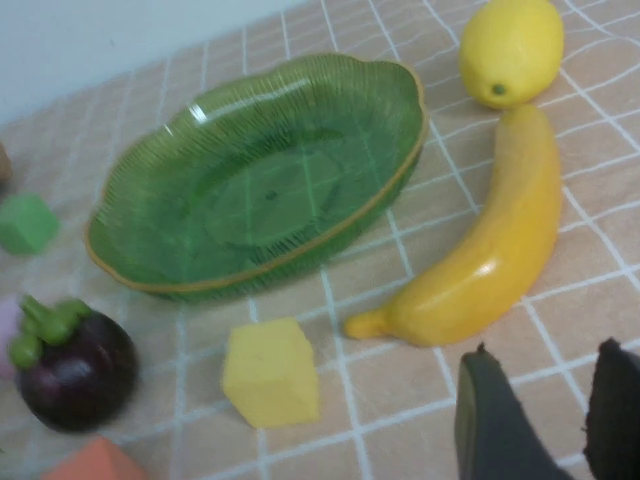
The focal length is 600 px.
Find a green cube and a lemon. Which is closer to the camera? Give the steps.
Green cube: pixel (21, 222), depth: about 49.8 cm
Lemon: pixel (511, 45), depth: about 37.0 cm
Depths: 37.0 < 49.8
Closer: lemon
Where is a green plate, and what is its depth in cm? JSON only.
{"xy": [250, 189], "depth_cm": 45.7}
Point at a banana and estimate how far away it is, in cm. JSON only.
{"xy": [457, 297], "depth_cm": 27.5}
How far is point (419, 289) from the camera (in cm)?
28.5
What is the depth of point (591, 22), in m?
0.45
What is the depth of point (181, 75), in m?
0.69
